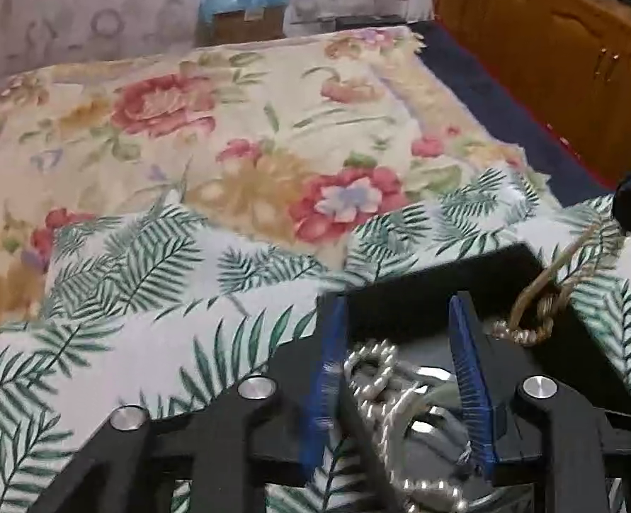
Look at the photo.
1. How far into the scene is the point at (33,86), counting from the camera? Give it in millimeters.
Approximately 954 millimeters.
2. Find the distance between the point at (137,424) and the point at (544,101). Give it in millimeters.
Approximately 1743 millimeters.
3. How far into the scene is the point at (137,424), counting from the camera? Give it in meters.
Approximately 0.074 meters.
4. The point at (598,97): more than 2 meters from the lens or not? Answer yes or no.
No.
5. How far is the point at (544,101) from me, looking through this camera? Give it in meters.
Approximately 1.430 meters.
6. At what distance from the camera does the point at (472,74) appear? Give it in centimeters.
Approximately 106.4 centimeters.
